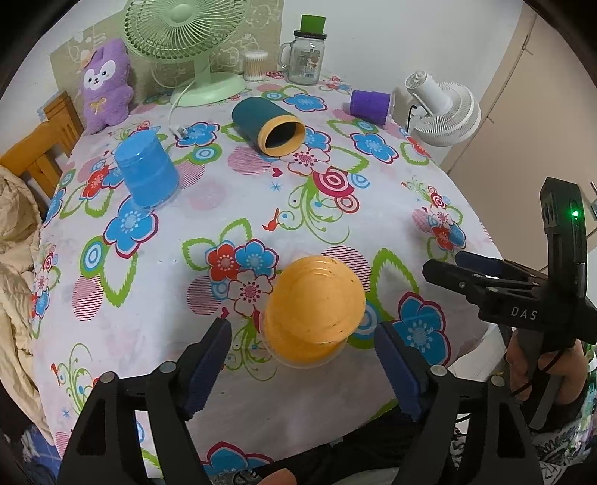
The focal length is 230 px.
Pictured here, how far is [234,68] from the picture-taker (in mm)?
456

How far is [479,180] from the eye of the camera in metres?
0.929

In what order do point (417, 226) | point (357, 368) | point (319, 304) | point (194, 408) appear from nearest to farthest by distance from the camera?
point (194, 408) < point (319, 304) < point (357, 368) < point (417, 226)

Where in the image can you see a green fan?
(186, 44)

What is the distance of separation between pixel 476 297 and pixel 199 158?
0.342 m

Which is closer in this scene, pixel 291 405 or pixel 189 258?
pixel 291 405

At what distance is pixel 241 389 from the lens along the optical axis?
0.157m

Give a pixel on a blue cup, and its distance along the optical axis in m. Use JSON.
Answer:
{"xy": [146, 175], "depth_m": 0.198}

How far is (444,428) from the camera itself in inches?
1.55

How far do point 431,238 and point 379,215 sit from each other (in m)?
0.076

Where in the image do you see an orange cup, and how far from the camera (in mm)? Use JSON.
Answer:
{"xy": [313, 306], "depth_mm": 120}

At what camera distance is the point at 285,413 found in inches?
5.91

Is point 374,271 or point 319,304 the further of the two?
point 374,271

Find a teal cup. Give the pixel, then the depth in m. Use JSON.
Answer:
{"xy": [267, 127], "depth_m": 0.252}

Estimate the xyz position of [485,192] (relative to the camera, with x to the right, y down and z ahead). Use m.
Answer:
(0.998, -0.292, 0.909)

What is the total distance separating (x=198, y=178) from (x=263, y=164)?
0.088 m

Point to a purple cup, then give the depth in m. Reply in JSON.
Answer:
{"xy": [370, 104], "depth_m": 0.349}

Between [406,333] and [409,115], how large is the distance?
28.50 inches

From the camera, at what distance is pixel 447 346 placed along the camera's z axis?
0.623 feet

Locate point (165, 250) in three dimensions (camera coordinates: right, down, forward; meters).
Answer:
(-0.140, 0.006, 0.212)

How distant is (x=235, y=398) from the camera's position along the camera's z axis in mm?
152

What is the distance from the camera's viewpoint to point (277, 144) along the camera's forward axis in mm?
309
